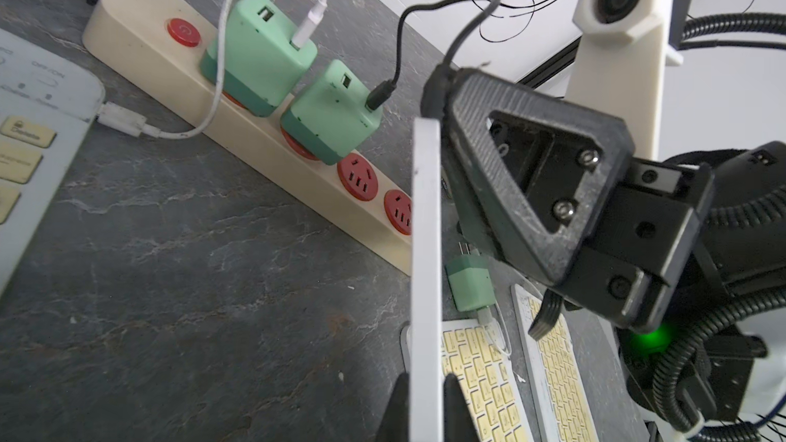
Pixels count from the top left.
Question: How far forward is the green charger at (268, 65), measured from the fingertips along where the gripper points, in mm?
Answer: 121 mm.

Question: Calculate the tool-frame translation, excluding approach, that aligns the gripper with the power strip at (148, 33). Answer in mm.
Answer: Move 139 mm left and 75 mm up.

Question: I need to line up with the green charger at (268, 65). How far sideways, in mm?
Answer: Probably 81 mm left.

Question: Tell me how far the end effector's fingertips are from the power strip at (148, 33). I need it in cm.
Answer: Approximately 20 cm.

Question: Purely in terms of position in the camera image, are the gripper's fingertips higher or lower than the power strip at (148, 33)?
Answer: The gripper's fingertips are lower in the camera image.

